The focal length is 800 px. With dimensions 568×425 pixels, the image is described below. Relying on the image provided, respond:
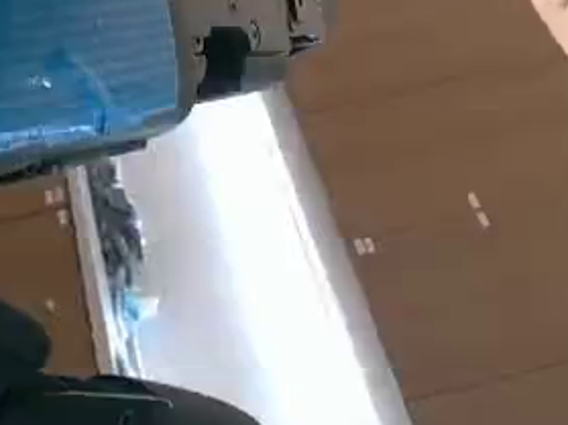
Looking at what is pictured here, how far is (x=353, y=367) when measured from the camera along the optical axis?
2.01 meters

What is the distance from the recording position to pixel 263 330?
84.52 inches

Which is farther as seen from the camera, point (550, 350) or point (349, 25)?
point (349, 25)

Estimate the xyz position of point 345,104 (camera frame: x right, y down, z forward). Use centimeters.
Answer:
(16.9, -30.3, 236.9)

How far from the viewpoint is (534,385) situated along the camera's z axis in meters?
1.77

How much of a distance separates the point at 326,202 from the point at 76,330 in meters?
0.73

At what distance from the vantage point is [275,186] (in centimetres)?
247.4

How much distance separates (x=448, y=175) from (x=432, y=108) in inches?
9.87

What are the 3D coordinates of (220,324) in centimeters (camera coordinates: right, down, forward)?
(-17.4, 30.8, 217.3)

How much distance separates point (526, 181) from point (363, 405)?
717 millimetres

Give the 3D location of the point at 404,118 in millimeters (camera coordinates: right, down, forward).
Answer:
(329, -254, 2316)

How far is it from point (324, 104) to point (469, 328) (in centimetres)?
82.6

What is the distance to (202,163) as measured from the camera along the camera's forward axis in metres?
2.58

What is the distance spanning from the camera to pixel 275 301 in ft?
7.22

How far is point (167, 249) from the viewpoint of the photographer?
2.36 metres

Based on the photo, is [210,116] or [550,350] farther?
[210,116]

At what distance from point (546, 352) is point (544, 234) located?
33.7 cm

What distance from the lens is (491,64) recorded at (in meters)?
2.44

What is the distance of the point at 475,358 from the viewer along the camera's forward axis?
182.1 centimetres

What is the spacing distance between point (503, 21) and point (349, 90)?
1.770 feet
